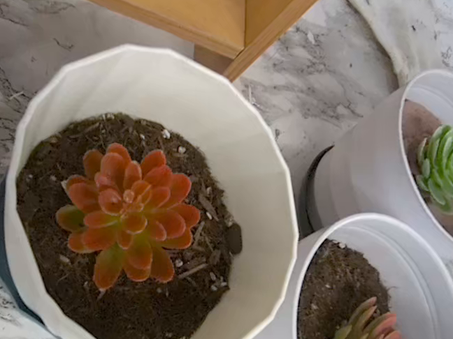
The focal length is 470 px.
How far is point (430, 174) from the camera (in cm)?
33.2
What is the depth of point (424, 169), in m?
0.33
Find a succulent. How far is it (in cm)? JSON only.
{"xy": [128, 217], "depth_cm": 21.2}
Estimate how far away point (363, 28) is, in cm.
50.3
